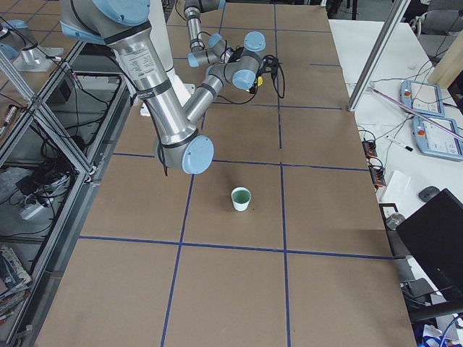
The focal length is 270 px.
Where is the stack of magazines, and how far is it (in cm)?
(15, 281), 152.3 cm
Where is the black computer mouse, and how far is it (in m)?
(428, 192), 1.224 m
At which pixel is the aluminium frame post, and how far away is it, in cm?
(398, 12), 101.5 cm
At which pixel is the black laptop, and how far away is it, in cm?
(433, 236), 83.0 cm
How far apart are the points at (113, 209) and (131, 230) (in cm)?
13.0
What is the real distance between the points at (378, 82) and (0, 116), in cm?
222.8
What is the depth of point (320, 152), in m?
1.28
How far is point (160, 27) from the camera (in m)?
1.11
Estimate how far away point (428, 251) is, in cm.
87.5
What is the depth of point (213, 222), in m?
1.07
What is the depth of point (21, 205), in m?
1.91
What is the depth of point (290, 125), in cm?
138.7
